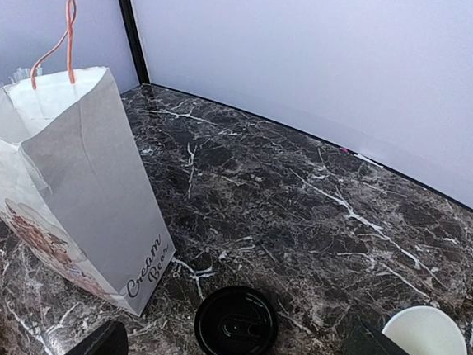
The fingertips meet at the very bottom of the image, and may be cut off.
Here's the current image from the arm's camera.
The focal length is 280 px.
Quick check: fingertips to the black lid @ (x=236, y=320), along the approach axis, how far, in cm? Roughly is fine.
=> The black lid @ (x=236, y=320) is 14 cm ahead.
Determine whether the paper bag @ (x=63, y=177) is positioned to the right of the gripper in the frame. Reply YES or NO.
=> NO
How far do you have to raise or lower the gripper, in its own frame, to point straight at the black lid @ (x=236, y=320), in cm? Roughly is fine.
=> Go 17 cm down.
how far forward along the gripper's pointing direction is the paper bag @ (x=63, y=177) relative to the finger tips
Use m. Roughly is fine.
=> Roughly 0.11 m.
